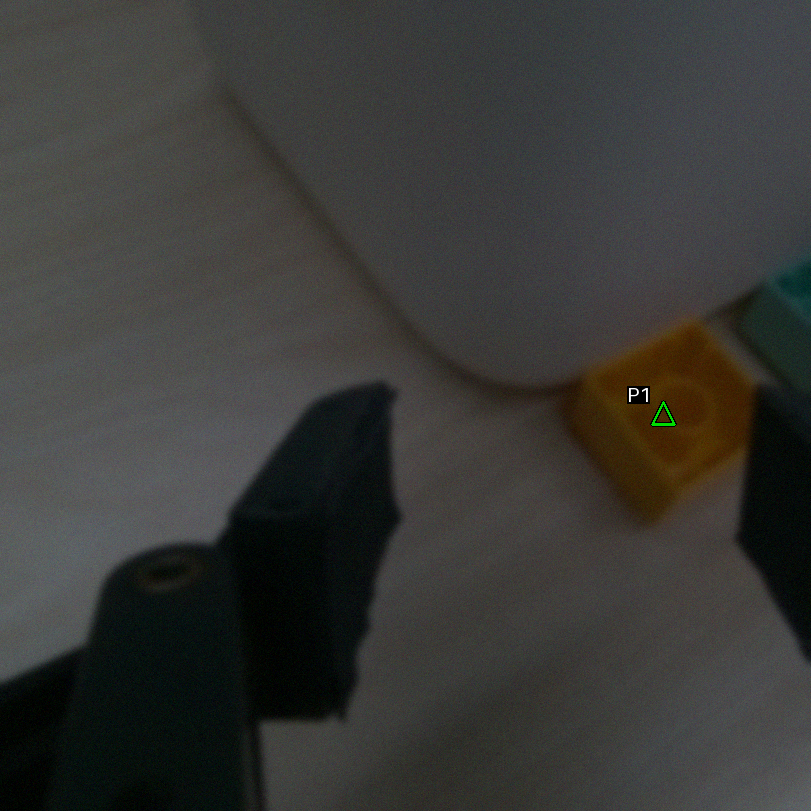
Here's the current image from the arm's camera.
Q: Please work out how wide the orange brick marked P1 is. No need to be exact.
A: 37 millimeters.
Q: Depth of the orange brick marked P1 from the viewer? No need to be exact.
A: 159 millimeters.
